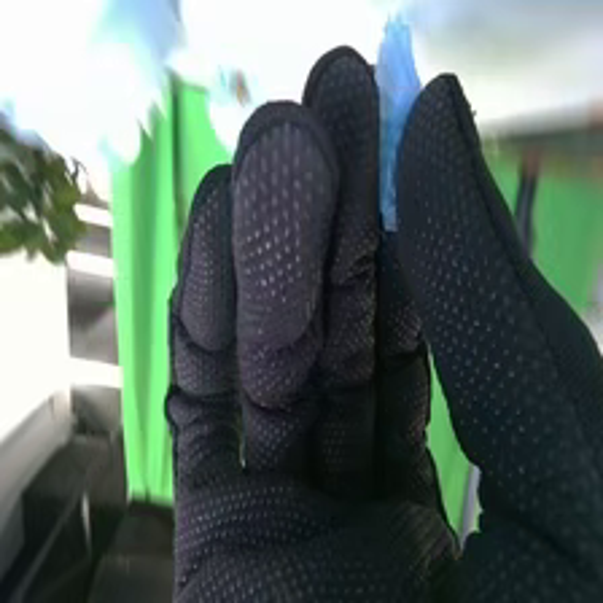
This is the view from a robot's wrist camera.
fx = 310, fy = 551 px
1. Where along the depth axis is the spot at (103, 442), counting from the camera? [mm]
3206 millimetres
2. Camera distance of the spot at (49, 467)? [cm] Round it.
291 centimetres
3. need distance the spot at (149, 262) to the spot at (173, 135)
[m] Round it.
0.31 metres
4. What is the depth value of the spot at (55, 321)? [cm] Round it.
314 centimetres
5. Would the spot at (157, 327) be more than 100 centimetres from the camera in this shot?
yes
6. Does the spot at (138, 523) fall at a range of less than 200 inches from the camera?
yes
